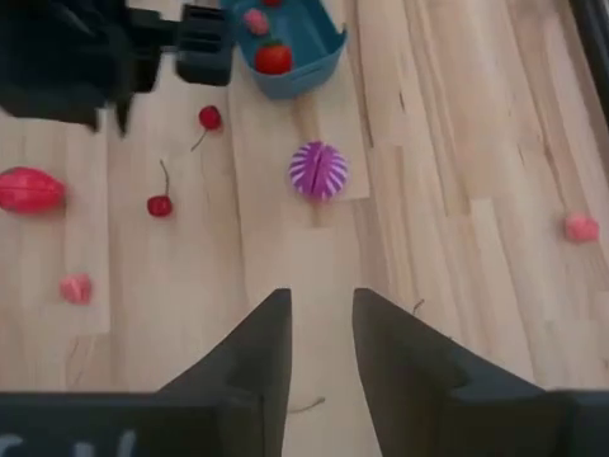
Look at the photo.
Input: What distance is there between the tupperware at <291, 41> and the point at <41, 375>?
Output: ~43.5 cm
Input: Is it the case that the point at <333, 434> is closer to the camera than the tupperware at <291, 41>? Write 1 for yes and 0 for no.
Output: 1
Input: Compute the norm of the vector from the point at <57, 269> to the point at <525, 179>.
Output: ~48.9 cm
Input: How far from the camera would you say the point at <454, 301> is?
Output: ~39.9 cm
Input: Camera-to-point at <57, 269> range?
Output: ~41.0 cm
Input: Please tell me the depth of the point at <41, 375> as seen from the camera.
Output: ~38.7 cm
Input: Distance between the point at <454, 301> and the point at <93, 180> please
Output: ~39.3 cm
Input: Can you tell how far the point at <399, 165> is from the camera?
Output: ~42.9 cm
